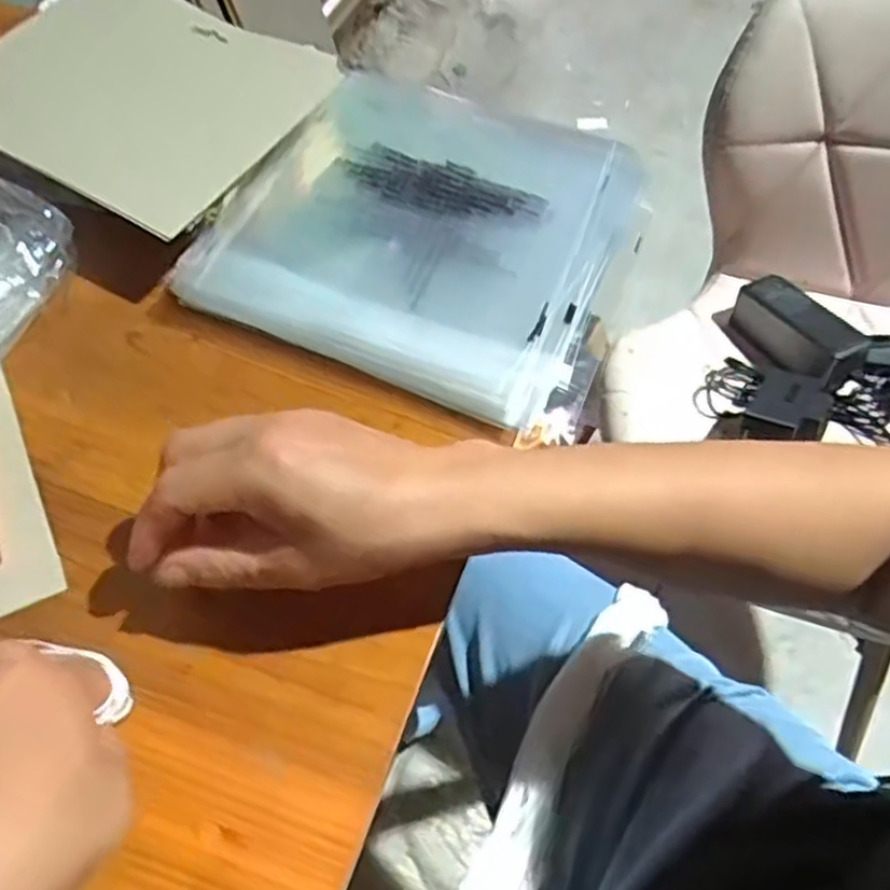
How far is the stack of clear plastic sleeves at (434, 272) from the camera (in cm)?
45.1
